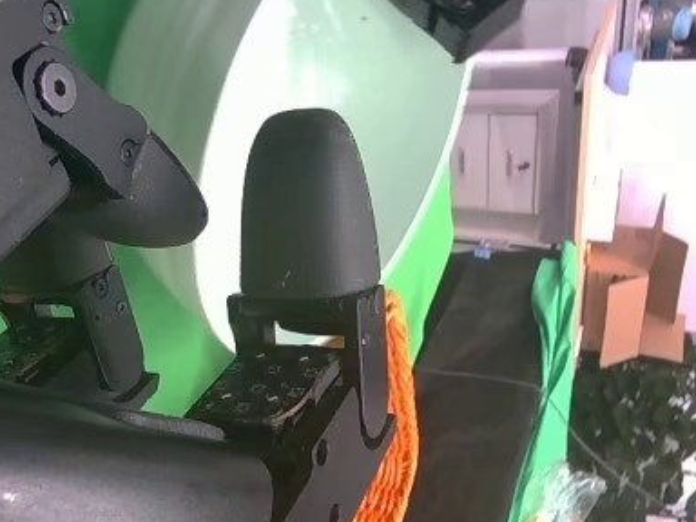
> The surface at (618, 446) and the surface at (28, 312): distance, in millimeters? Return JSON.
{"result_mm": 5357}
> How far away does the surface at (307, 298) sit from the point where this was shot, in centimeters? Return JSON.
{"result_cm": 16.4}
